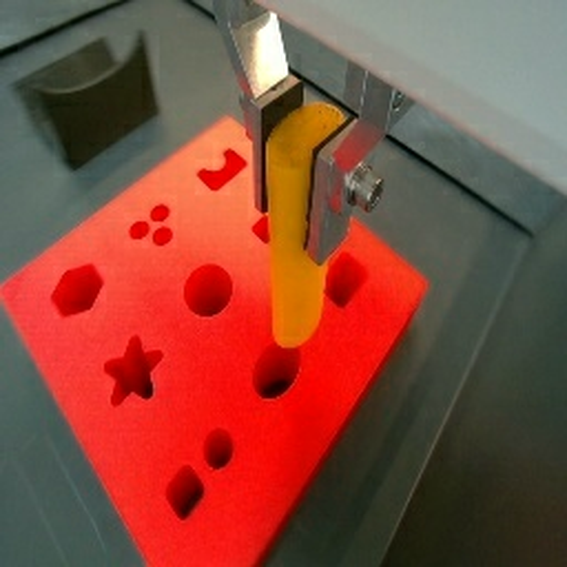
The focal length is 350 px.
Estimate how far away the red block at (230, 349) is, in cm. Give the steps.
True size ≈ 22.6 cm
Edge pixels: (117, 200), (320, 466)
Apparent size = sqrt((320 - 117)^2 + (466 - 200)^2) = 335 px
Distance = focal length * true size / apparent size = 350 * 22.6 / 335 = 23.6 cm
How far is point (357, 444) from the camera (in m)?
0.258
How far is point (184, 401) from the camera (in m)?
0.217
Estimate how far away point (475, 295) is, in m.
0.323
